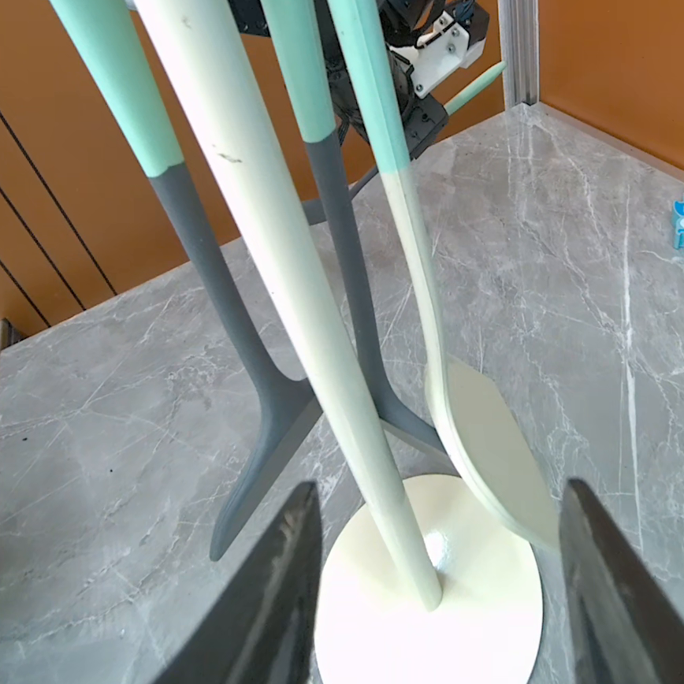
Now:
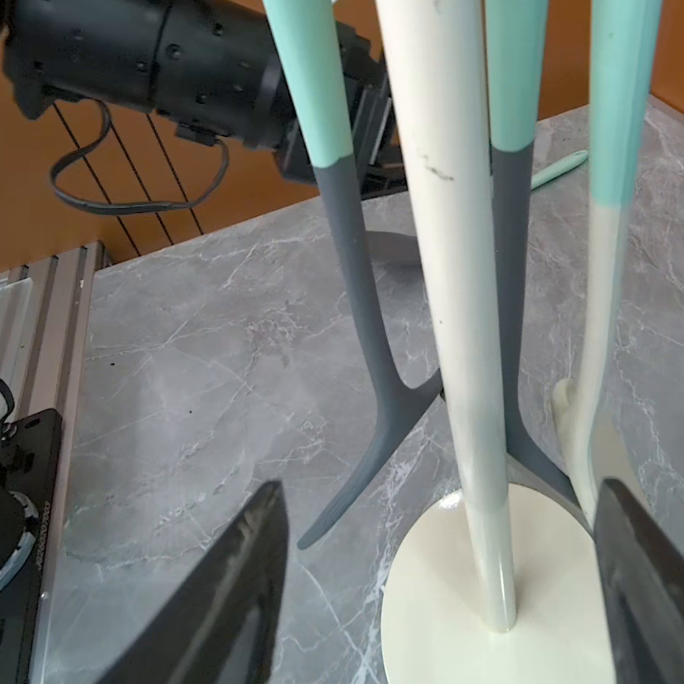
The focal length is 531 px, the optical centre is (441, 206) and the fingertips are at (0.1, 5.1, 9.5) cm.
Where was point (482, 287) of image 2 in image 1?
[298, 254]
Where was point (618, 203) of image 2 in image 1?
[402, 167]
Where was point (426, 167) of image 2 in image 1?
[218, 154]
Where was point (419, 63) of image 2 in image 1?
[186, 69]
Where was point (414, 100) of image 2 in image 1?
[190, 100]
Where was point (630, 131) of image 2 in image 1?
[384, 107]
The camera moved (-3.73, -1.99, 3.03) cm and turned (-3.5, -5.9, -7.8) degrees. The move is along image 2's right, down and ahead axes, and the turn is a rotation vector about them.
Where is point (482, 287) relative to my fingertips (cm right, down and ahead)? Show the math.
Same point in image 1: (298, 254)
Lens distortion: small
With the camera's turn undone = (298, 254) rotated by (3.5, 5.9, 7.8) degrees = (353, 205)
Shift in x = 353 − 482 = -129 px
Pixels from centre = 353 − 441 = -88 px
Depth = (focal length × move right − pixels from centre × move ahead) ÷ shift = (531 × (-3.73) − (-88) × 3.03) ÷ (-129) = (-1980.63 − (-266.64)) ÷ (-129) = -1713.99 ÷ (-129) = 13.3 cm
Right of the camera = (x − centre x) × depth ÷ focal length = (482 − 441) × 13.3 ÷ 531 = 1.0 cm
Down from the camera = (y − centre y) × depth ÷ focal length = (287 − 206) × 13.3 ÷ 531 = 2.0 cm
From the fingertips = (right, down, depth) − fingertips = (1.0, 2.0, 13.3) − (0.1, 5.1, 9.5) = (0.9, -3.1, 3.8) cm
Would the fingertips close on that exact spot? no
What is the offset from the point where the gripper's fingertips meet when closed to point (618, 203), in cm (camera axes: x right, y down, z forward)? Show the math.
Same point in image 1: (402, 167)
Lens distortion: small
With the camera's turn undone = (402, 167) rotated by (3.5, 5.9, 7.8) degrees = (464, 133)
Shift in x = 464 − 618 = -154 px
Pixels from centre = 464 − 441 = 23 px
Depth = (focal length × move right − pixels from centre × move ahead) ÷ shift = (531 × (-3.73) − 23 × 3.03) ÷ (-154) = (-1980.63 − 69.69) ÷ (-154) = -2050.32 ÷ (-154) = 13.3 cm
Right of the camera = (x − centre x) × depth ÷ focal length = (618 − 441) × 13.3 ÷ 531 = 4.4 cm
Down from the camera = (y − centre y) × depth ÷ focal length = (203 − 206) × 13.3 ÷ 531 = -0.1 cm
From the fingertips = (right, down, depth) − fingertips = (4.4, -0.1, 13.3) − (0.1, 5.1, 9.5) = (4.3, -5.2, 3.8) cm
Would the fingertips close on that exact spot? no
